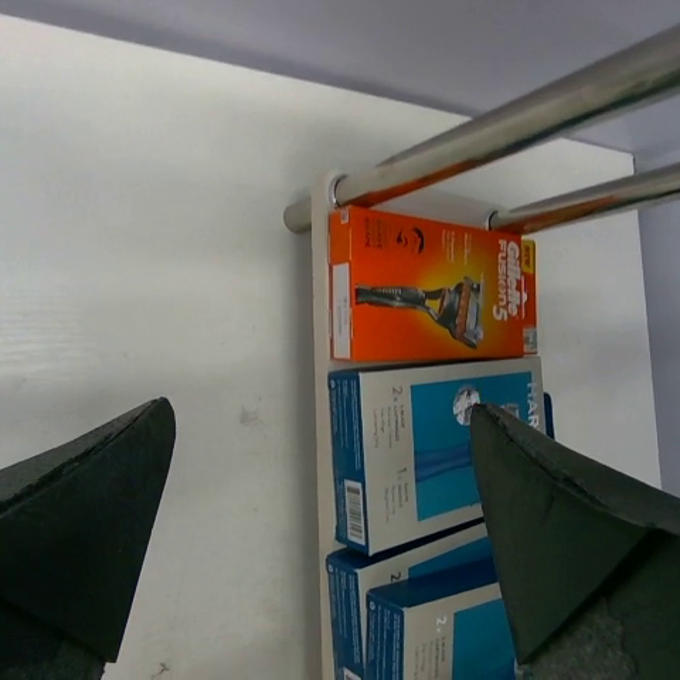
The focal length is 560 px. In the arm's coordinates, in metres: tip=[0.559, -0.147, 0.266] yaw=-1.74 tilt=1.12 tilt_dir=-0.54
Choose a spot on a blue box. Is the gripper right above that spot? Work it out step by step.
Blue box: at (438, 626)
Where the gripper would land: (102, 406)
Offset right in the picture: about 0.163 m
Offset up in the picture: about -0.127 m
Picture right, in the arm's axes = (cos(yaw), sin(yaw)) = (cos(-1.74), sin(-1.74)) = (-0.168, -0.986)
Picture up, in the arm's axes = (-sin(yaw), cos(yaw)) = (0.986, -0.168)
Move = offset right * picture right + offset up * picture up = 0.163 * (-0.168, -0.986) + (-0.127) * (0.986, -0.168) = (-0.153, -0.139) m
New position = tip + move = (0.559, -0.147) + (-0.153, -0.139) = (0.406, -0.286) m
Distance to move = sqrt((-0.153)^2 + (-0.139)^2) = 0.207 m
Lined up (within 0.02 m)? 0.207 >= 0.02, so no
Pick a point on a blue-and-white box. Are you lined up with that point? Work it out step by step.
Blue-and-white box: at (404, 475)
Where the gripper would land: (102, 406)
Offset right in the picture: about 0.162 m
Offset up in the picture: about -0.042 m
Picture right, in the arm's axes = (cos(yaw), sin(yaw)) = (cos(-1.74), sin(-1.74)) = (-0.168, -0.986)
Picture up, in the arm's axes = (-sin(yaw), cos(yaw)) = (0.986, -0.168)
Move = offset right * picture right + offset up * picture up = 0.162 * (-0.168, -0.986) + (-0.042) * (0.986, -0.168) = (-0.069, -0.153) m
New position = tip + move = (0.559, -0.147) + (-0.069, -0.153) = (0.490, -0.300) m
Distance to move = sqrt((-0.069)^2 + (-0.153)^2) = 0.168 m
Lined up (within 0.02 m)? 0.168 >= 0.02, so no
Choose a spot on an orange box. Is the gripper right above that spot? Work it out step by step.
Orange box: at (422, 289)
Where the gripper would land: (102, 406)
Offset right in the picture: about 0.184 m
Offset up in the picture: about 0.082 m
Picture right, in the arm's axes = (cos(yaw), sin(yaw)) = (cos(-1.74), sin(-1.74)) = (-0.168, -0.986)
Picture up, in the arm's axes = (-sin(yaw), cos(yaw)) = (0.986, -0.168)
Move = offset right * picture right + offset up * picture up = 0.184 * (-0.168, -0.986) + 0.082 * (0.986, -0.168) = (0.050, -0.195) m
New position = tip + move = (0.559, -0.147) + (0.050, -0.195) = (0.609, -0.342) m
Distance to move = sqrt(0.050^2 + (-0.195)^2) = 0.201 m
Lined up (within 0.02 m)? 0.201 >= 0.02, so no
